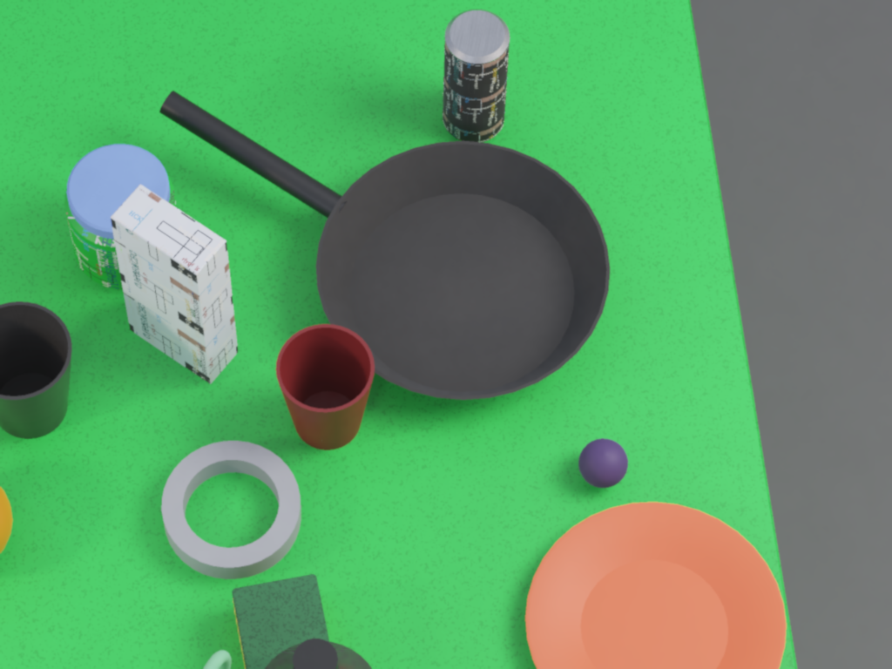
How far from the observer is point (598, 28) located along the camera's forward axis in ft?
8.385

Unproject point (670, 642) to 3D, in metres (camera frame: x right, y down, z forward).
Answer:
(0.175, 0.240, 2.291)

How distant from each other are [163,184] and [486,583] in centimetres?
41.2

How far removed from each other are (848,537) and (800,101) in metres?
0.544

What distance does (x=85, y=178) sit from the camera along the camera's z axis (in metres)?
2.366

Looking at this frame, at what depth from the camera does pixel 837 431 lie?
10.430ft

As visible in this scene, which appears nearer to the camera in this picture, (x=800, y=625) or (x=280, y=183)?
(x=280, y=183)

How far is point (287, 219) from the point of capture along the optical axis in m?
2.464

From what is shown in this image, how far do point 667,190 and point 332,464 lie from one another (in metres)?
0.379

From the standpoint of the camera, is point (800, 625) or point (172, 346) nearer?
point (172, 346)

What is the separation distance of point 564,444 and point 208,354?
0.295m

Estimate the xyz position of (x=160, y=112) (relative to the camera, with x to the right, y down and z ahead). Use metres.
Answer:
(-0.237, -0.184, 2.436)

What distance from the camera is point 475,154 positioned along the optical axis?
8.046 feet

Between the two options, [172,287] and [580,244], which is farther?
[580,244]

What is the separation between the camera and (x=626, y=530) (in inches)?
91.52

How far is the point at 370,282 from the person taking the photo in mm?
2433

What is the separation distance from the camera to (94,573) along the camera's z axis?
231.5 centimetres
